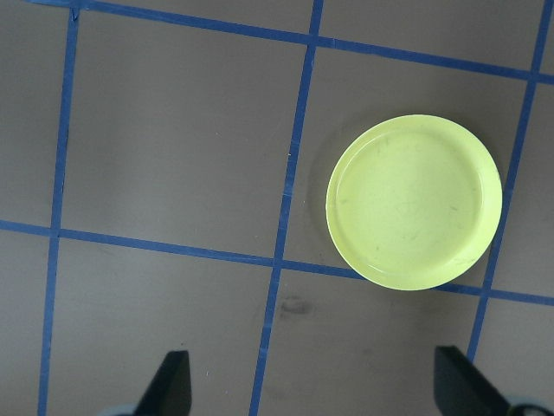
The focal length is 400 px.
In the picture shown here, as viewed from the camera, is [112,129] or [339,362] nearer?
[112,129]

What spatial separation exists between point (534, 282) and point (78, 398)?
1.782ft

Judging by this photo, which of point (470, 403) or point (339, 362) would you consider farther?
point (339, 362)

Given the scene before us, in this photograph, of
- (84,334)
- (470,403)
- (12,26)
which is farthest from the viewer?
(84,334)

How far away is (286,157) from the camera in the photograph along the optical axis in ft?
1.40

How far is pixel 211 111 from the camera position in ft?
1.38

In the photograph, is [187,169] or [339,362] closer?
[187,169]

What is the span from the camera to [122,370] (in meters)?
0.46

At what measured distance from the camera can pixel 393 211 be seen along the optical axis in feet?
1.43

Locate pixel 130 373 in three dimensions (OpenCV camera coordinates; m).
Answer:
(-0.174, 0.192, 0.462)

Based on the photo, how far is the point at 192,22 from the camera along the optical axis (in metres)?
0.41

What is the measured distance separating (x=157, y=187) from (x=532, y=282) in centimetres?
43.3

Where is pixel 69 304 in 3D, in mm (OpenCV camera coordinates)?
(-237, 109, 448)

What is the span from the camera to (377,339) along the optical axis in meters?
0.46

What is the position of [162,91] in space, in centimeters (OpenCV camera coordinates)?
(-12.3, -12.0, 41.6)

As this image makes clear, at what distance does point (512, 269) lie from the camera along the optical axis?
451 mm

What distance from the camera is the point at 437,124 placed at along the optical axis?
41.3cm

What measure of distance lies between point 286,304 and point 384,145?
0.21 meters

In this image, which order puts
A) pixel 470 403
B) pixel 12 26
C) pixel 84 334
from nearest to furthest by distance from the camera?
pixel 470 403, pixel 12 26, pixel 84 334

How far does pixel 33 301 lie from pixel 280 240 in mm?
285

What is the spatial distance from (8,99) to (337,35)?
1.140ft

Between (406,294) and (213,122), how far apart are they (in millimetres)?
286

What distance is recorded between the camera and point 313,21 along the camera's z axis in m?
0.41
